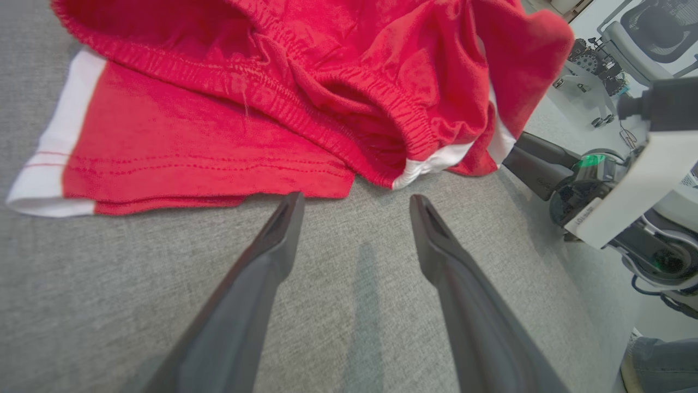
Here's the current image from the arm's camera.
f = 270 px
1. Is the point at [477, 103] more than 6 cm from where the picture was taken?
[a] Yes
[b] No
a
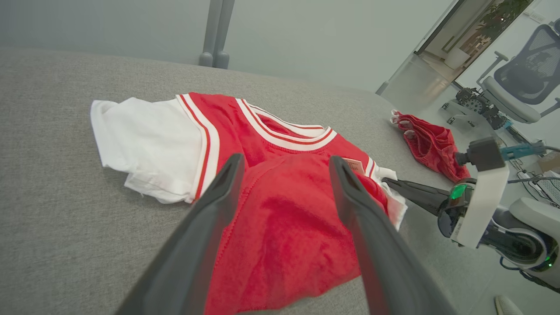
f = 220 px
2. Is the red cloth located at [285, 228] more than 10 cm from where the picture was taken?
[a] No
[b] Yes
b
